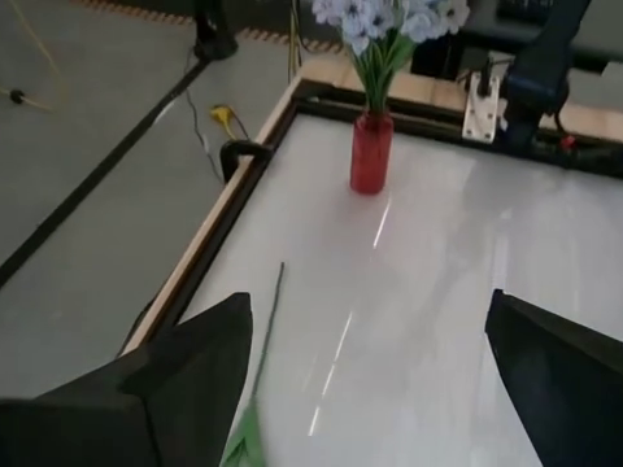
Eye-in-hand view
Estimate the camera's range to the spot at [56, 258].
Around 158.0 cm.
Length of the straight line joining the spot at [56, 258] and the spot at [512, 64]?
I get 161.2 cm.
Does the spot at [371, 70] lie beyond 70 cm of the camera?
No.
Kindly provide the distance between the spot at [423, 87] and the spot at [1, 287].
Roughly 155.6 cm in a straight line.
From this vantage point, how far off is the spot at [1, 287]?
Roughly 151.4 cm.
